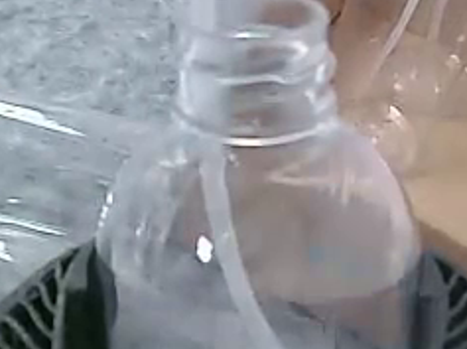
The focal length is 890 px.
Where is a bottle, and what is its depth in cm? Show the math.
Pixel: (257, 237)
Edge pixels: (115, 277), (414, 277)
Apparent span = 414 - 115 = 299 px
Actual span: about 4.0 cm
Distance = focal length * actual span / apparent span = 890 * 4.0 / 299 = 11.9 cm
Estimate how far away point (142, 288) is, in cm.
11.8
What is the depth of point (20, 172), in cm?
26.4
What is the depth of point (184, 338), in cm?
11.9
